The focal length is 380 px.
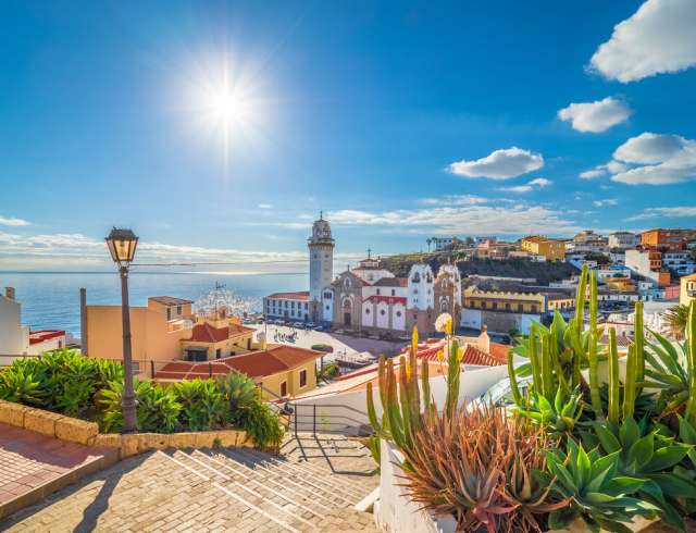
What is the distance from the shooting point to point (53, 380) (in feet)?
19.4

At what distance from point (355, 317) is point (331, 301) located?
427 centimetres

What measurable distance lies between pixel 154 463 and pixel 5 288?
10145 mm

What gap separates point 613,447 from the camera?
297cm

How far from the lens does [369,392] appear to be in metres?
4.16

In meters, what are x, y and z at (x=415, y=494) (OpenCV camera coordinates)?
(0.49, 1.66, 2.80)

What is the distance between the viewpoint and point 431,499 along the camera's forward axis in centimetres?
273

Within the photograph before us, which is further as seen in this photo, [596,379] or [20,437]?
[20,437]

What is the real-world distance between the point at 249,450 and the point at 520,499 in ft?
16.4

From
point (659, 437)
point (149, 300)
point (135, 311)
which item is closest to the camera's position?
point (659, 437)

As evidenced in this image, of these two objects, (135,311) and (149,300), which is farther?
(149,300)

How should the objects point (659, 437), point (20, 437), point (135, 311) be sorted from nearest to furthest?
1. point (659, 437)
2. point (20, 437)
3. point (135, 311)

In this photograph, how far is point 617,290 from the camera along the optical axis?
48875 millimetres

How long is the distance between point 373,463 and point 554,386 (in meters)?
4.35

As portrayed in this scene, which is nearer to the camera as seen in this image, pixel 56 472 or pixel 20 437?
pixel 56 472

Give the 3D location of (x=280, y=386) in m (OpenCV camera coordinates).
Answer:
(-2.71, 4.79, 15.34)

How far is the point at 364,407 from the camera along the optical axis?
1108cm

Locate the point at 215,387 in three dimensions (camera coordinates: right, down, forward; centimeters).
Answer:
(-234, 215, 681)

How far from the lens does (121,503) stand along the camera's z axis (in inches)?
149

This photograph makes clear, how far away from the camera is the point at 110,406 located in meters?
5.66

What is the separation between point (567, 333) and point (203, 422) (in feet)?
17.6

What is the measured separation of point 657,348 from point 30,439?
7352mm

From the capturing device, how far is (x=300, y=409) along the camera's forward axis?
11.4 metres
